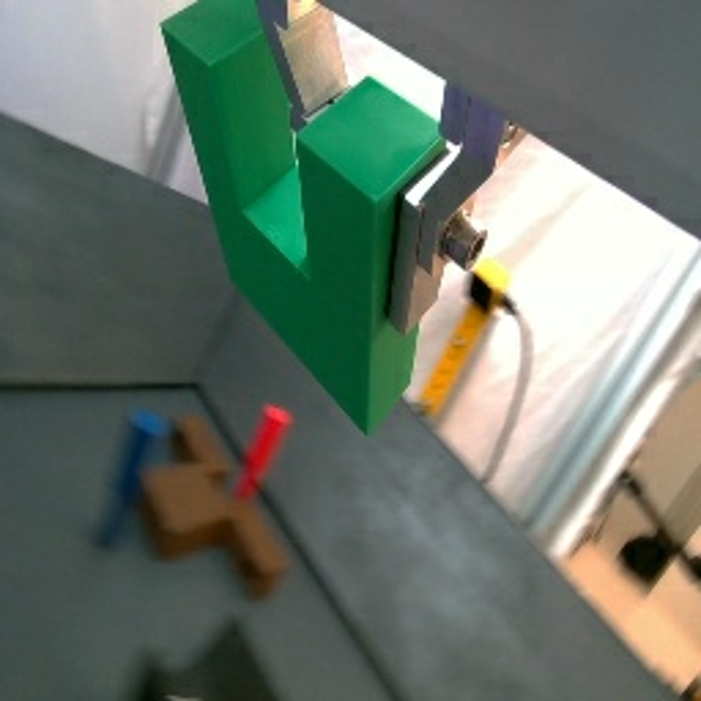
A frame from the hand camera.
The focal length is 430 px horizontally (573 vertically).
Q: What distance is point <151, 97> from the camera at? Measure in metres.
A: It's about 1.001 m away.
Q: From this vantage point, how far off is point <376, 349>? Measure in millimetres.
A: 149 mm from the camera.
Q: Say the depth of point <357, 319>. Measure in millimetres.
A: About 142 mm.
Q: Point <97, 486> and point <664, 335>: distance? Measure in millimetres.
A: Straight line: 600 mm.
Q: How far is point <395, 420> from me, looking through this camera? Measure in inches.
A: Looks like 22.3 in.
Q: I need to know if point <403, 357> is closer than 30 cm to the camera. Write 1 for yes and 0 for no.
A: 1
